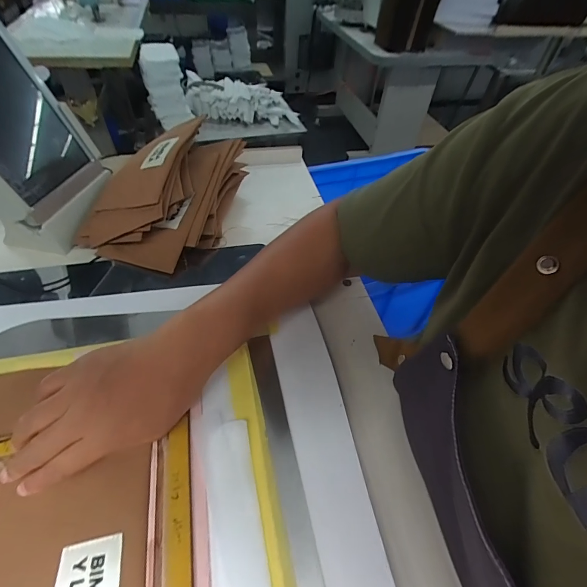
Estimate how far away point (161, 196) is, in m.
0.41
